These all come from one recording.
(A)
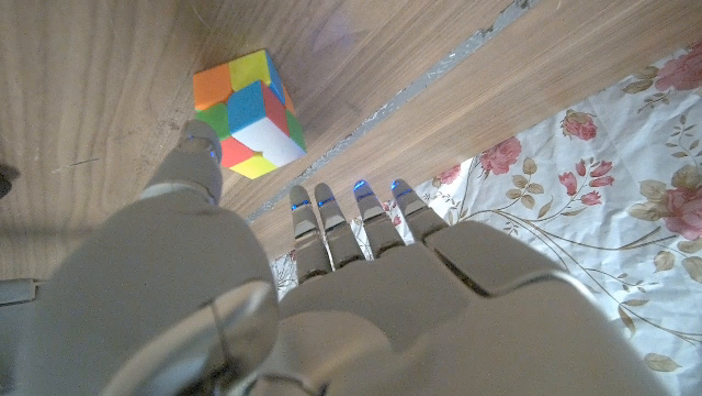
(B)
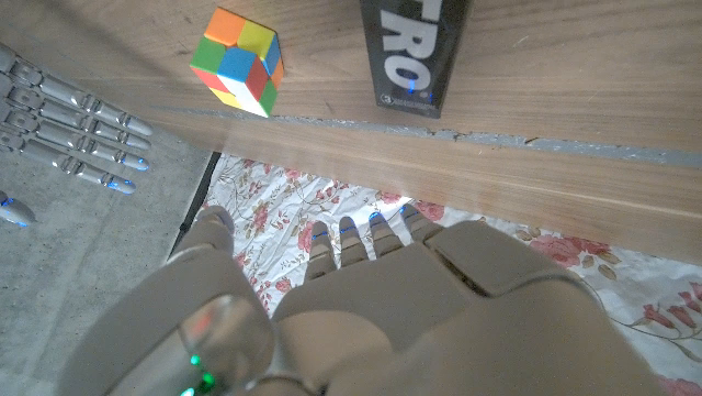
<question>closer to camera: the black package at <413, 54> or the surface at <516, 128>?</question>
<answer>The black package at <413, 54></answer>
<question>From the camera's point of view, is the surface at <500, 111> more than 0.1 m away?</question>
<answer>Yep</answer>
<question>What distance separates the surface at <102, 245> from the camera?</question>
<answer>0.714 m</answer>
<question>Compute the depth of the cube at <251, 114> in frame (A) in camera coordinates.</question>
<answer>0.135 m</answer>
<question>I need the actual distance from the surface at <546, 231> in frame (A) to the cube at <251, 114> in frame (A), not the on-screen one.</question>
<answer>0.406 m</answer>
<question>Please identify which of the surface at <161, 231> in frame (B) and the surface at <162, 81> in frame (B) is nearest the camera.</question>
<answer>The surface at <162, 81> in frame (B)</answer>
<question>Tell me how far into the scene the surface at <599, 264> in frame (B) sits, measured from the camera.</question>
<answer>0.359 m</answer>
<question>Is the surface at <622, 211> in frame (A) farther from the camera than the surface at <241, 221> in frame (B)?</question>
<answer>Nope</answer>
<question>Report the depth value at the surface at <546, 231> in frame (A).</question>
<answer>0.348 m</answer>
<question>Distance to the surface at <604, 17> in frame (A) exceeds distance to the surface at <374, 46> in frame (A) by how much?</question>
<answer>0.036 m</answer>
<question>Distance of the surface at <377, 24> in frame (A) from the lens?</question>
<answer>0.157 m</answer>
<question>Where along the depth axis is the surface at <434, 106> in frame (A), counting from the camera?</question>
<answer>0.257 m</answer>
